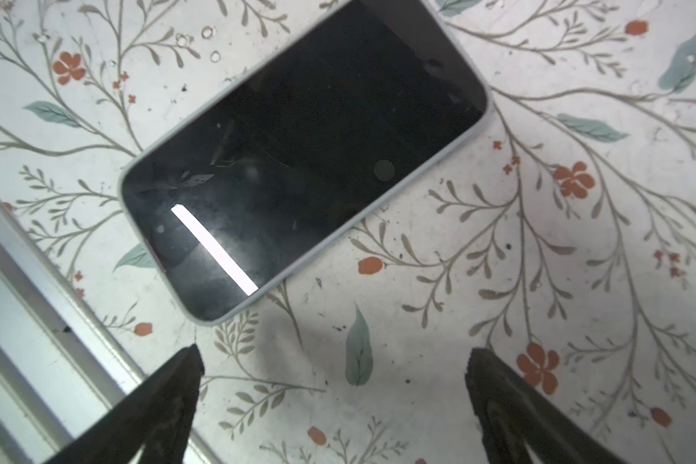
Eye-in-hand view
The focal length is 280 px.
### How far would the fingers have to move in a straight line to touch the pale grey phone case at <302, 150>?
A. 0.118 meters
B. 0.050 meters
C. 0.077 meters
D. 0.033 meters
C

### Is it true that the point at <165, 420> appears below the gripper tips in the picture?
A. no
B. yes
B

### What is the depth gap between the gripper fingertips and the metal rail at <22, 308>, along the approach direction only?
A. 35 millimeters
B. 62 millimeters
A

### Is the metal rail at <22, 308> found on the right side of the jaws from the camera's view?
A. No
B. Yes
A

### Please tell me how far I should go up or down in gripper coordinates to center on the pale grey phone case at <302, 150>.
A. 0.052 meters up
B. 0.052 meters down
A

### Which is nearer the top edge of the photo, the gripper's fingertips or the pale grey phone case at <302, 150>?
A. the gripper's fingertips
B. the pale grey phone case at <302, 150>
B

